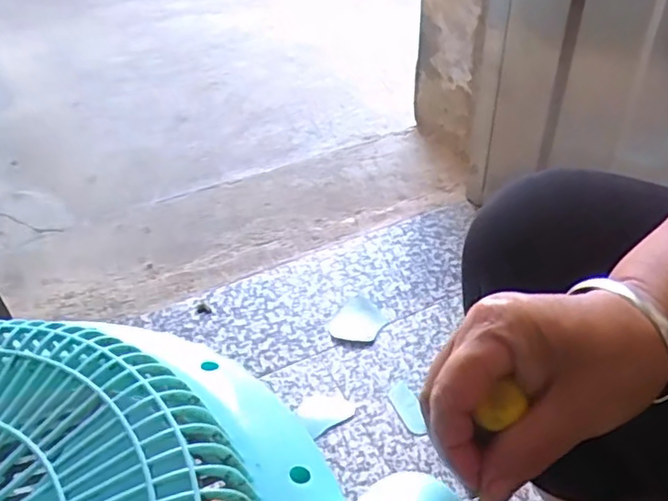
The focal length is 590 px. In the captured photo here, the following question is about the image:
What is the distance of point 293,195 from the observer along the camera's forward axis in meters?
1.112

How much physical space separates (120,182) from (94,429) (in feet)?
3.202

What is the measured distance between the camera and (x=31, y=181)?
113.9cm

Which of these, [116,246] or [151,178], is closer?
[116,246]

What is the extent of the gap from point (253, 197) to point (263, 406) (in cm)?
80.9

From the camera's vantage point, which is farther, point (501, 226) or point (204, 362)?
point (501, 226)

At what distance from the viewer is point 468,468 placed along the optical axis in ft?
0.783

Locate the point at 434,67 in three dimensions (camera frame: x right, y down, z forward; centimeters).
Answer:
(20.1, -36.6, 118.2)

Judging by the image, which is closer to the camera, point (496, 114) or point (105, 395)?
point (105, 395)

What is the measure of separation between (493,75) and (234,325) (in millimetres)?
549

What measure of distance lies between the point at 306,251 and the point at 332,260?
0.165 feet

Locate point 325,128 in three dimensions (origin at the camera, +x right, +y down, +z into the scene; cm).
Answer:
(-2.0, -27.4, 133.0)

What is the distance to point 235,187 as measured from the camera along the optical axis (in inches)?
44.74

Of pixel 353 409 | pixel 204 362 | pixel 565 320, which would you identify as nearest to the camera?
pixel 565 320

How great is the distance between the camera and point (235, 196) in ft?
3.629

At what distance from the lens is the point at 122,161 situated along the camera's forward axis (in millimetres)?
1219

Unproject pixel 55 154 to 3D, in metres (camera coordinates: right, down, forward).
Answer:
(-0.567, -0.195, 1.203)

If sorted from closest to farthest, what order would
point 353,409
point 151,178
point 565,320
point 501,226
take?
1. point 565,320
2. point 501,226
3. point 353,409
4. point 151,178

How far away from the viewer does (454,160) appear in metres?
1.211

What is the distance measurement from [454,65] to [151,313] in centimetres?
72.4

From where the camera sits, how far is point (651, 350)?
0.233 metres

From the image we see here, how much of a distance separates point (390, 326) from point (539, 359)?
0.604 meters

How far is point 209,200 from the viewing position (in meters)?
1.108
